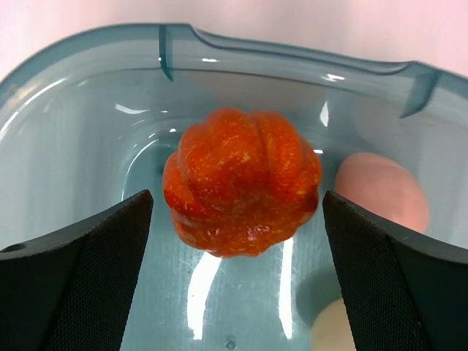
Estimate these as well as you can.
Report fingertip-to-orange-red tomato at column 243, row 191 range.
=> 2 cm
